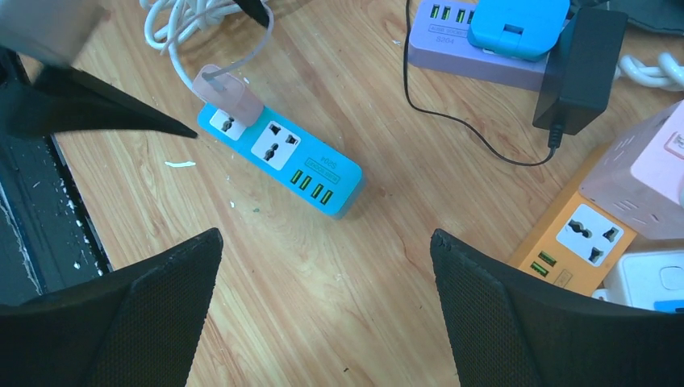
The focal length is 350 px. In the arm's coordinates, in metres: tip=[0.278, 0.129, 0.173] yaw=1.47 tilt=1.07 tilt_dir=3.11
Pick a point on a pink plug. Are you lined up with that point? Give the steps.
Pink plug: pixel (224, 92)
Where the gripper would land if lowered straight down: (354, 249)
Error right in the image ≈ -0.094 m
Error up in the image ≈ 0.117 m
Image right, in the arm's axes = (cos(yaw), sin(yaw)) = (cos(1.47), sin(1.47)) = (0.101, 0.995)
Image up, in the arm's axes = (-sin(yaw), cos(yaw)) = (-0.995, 0.101)
Move = error right * image right + error up * image up = -0.094 * (0.101, 0.995) + 0.117 * (-0.995, 0.101) = (-0.126, -0.082) m
New position = tip + move = (0.278, 0.129) + (-0.126, -0.082) = (0.152, 0.047) m
Distance to move = sqrt((-0.126)^2 + (-0.082)^2) = 0.150 m
Lined up (within 0.02 m)? 0.150 >= 0.02, so no
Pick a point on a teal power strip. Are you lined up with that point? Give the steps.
Teal power strip: pixel (290, 155)
Where the gripper would land if lowered straight down: (354, 249)
Error right in the image ≈ -0.052 m
Error up in the image ≈ 0.078 m
Image right, in the arm's axes = (cos(yaw), sin(yaw)) = (cos(1.47), sin(1.47)) = (0.101, 0.995)
Image up, in the arm's axes = (-sin(yaw), cos(yaw)) = (-0.995, 0.101)
Move = error right * image right + error up * image up = -0.052 * (0.101, 0.995) + 0.078 * (-0.995, 0.101) = (-0.083, -0.044) m
New position = tip + move = (0.278, 0.129) + (-0.083, -0.044) = (0.195, 0.085) m
Distance to move = sqrt((-0.083)^2 + (-0.044)^2) = 0.094 m
Lined up (within 0.02 m)? 0.094 >= 0.02, so no
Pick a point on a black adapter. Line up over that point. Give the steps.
Black adapter: pixel (585, 52)
Where the gripper would land if lowered straight down: (354, 249)
Error right in the image ≈ 0.159 m
Error up in the image ≈ 0.125 m
Image right, in the arm's axes = (cos(yaw), sin(yaw)) = (cos(1.47), sin(1.47)) = (0.101, 0.995)
Image up, in the arm's axes = (-sin(yaw), cos(yaw)) = (-0.995, 0.101)
Move = error right * image right + error up * image up = 0.159 * (0.101, 0.995) + 0.125 * (-0.995, 0.101) = (-0.108, 0.171) m
New position = tip + move = (0.278, 0.129) + (-0.108, 0.171) = (0.170, 0.300) m
Distance to move = sqrt((-0.108)^2 + 0.171^2) = 0.202 m
Already lined up (within 0.02 m)? 0.202 >= 0.02, so no
